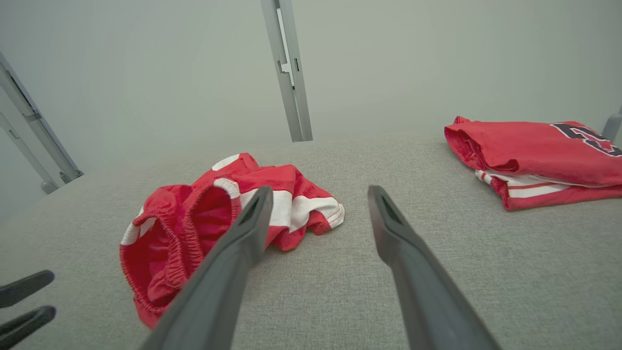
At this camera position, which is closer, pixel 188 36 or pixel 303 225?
pixel 303 225

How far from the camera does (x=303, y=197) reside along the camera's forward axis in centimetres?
26.2

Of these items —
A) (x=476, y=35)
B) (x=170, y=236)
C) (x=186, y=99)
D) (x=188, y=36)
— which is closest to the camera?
(x=170, y=236)

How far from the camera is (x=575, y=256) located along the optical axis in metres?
0.20

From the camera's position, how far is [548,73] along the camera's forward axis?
63.2 cm

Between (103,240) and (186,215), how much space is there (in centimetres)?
21.4

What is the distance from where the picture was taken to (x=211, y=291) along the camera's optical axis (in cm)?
6.1

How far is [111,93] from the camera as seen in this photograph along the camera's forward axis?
836mm

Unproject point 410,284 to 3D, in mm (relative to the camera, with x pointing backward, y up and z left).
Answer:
(-66, -31, -28)

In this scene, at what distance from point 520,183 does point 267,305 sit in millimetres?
283

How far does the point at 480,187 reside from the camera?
28.5 centimetres

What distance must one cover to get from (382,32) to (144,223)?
0.69 m

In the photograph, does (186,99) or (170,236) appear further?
(186,99)

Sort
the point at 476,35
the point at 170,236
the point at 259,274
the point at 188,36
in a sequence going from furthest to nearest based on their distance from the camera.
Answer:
the point at 188,36 > the point at 476,35 > the point at 259,274 > the point at 170,236

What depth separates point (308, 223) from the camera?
0.25 metres

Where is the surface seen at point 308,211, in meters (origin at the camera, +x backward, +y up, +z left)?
(-0.248, -0.039, 0.002)

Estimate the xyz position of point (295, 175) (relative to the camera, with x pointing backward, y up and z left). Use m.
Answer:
(-0.279, -0.002, 0.018)

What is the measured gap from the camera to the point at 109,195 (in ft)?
1.37

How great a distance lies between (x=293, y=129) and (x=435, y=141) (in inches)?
19.94

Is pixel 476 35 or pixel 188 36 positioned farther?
pixel 188 36

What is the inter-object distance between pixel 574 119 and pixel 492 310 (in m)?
0.87

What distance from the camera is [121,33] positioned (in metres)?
0.73

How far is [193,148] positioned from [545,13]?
1.14 m
